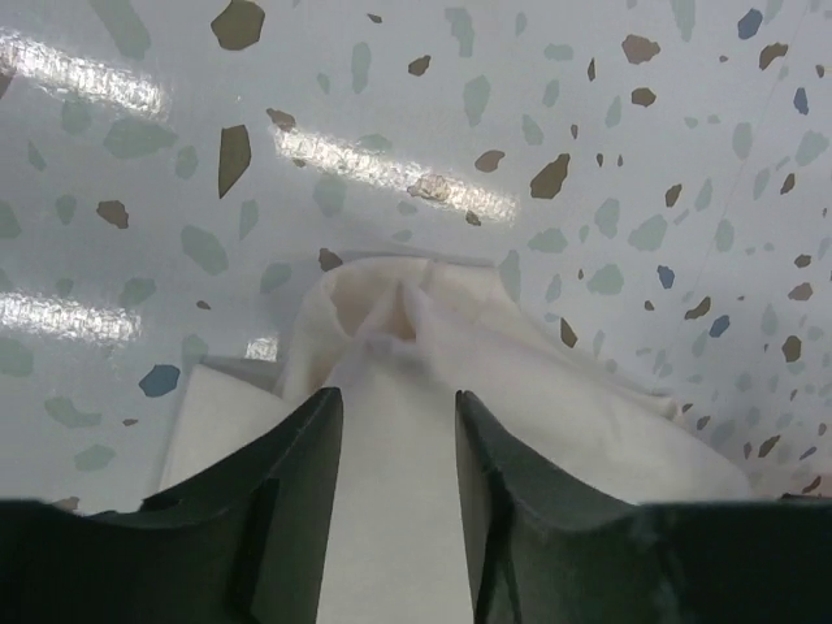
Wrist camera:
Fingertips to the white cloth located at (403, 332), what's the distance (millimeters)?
66 millimeters
